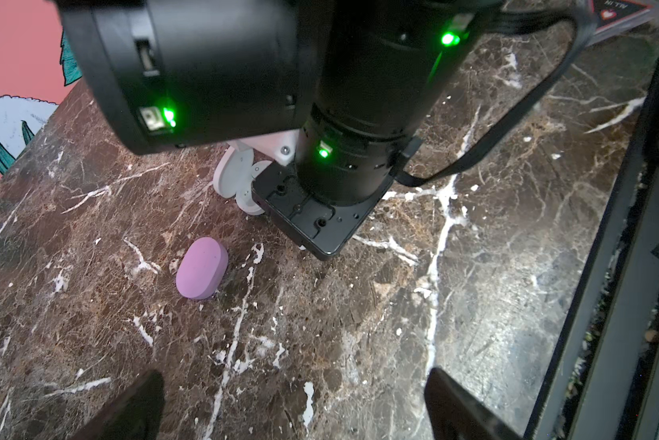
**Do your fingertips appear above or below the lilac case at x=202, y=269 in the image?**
below

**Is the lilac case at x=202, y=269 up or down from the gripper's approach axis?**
down

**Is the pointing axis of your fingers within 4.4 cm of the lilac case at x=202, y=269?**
no

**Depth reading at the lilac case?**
26.5 cm

